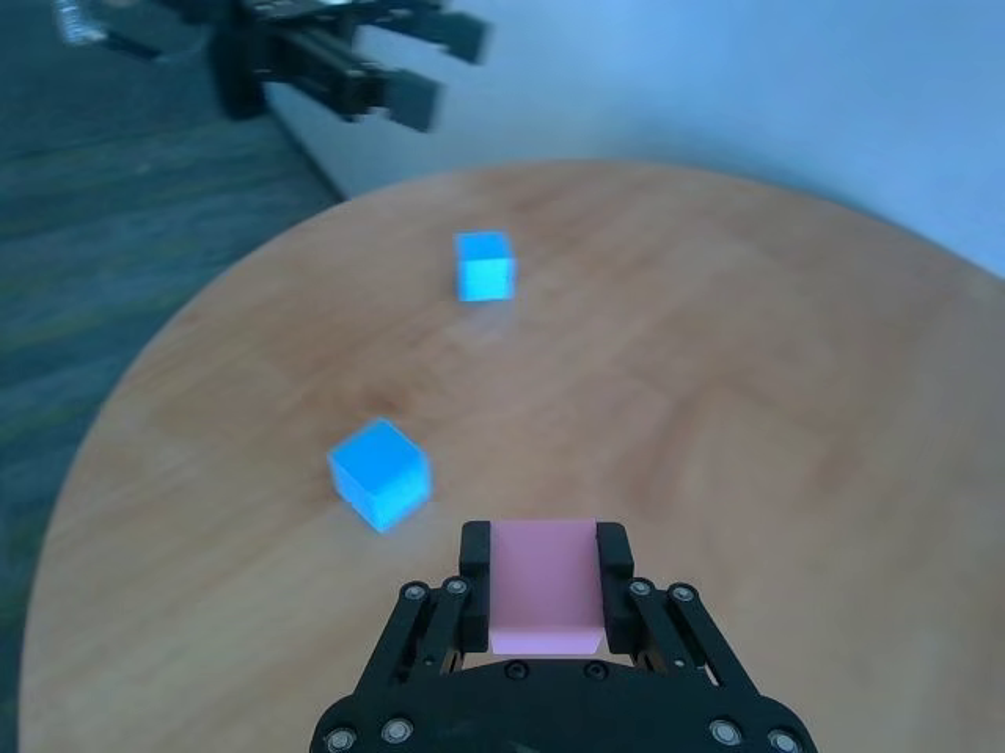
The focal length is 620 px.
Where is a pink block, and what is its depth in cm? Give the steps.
Location: (545, 611)
Endpoints: (490, 587), (599, 587)
Size in the image = 599 - 490 = 109 px
Physical size ≈ 2.8 cm
Distance from the camera = focal length * physical size / size in the image = 620 * 2.8 / 109 = 15.9 cm
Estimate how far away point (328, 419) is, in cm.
31.8
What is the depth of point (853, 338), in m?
0.38
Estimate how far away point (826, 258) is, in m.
0.44
